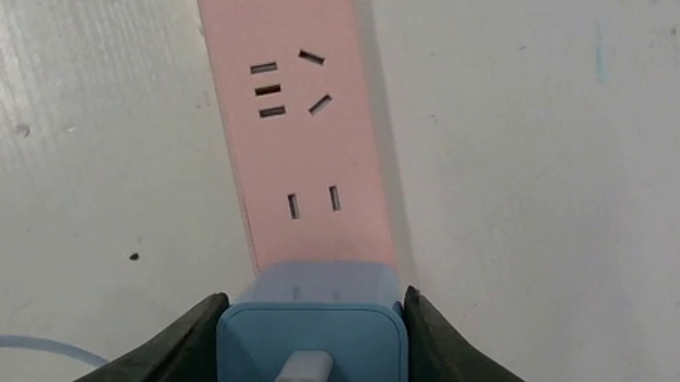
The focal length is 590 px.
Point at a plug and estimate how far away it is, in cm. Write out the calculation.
Pixel: (337, 309)
Edge pixels: (216, 340), (406, 340)
Span in the image = 406 - 216 = 190 px
True span ~ 4.1 cm
Distance = focal length * true span / span in the image = 590 * 4.1 / 190 = 12.7 cm
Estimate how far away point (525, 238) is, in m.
0.216
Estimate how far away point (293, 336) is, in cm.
12.6
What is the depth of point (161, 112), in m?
0.190
